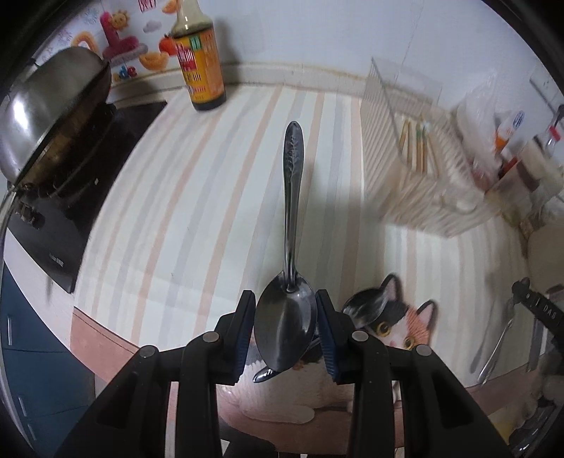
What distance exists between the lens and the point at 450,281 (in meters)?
0.26

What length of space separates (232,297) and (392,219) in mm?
224

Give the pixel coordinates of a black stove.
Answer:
[71,197]

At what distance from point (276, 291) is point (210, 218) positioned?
0.612 feet

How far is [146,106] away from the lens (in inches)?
13.92

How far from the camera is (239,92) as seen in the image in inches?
13.77

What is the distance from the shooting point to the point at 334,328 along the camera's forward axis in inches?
3.35

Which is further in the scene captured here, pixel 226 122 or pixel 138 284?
pixel 226 122

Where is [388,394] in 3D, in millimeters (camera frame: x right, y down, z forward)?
(30, 46, 46)

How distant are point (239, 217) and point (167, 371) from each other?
22.3 cm

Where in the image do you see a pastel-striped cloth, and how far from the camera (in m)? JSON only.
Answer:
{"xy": [197, 197], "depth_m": 0.277}

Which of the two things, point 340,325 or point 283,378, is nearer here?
point 340,325

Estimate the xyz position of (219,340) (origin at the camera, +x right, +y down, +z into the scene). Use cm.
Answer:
(-2.6, 3.9, 7.3)

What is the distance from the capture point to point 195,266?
25.0 centimetres

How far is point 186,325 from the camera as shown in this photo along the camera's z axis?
0.748ft

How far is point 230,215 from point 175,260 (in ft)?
0.31

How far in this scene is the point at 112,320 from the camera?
222 mm

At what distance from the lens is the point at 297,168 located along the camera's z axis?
122 mm

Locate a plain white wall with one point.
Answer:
(317,31)

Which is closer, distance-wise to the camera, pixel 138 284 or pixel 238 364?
pixel 238 364
